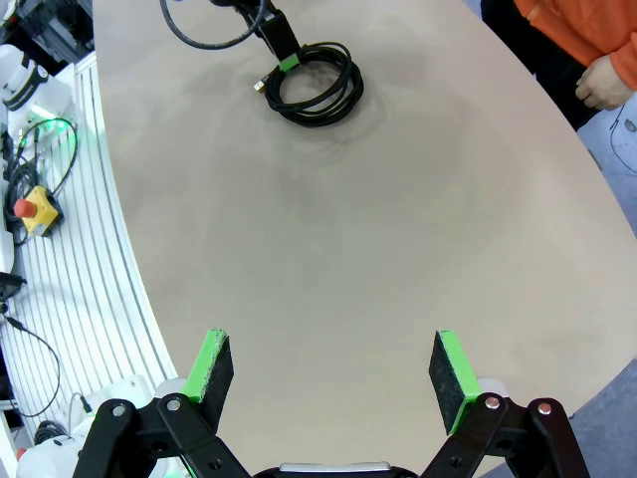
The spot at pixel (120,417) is 31cm above the table.
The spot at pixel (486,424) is 30cm above the table.
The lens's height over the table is 39cm.
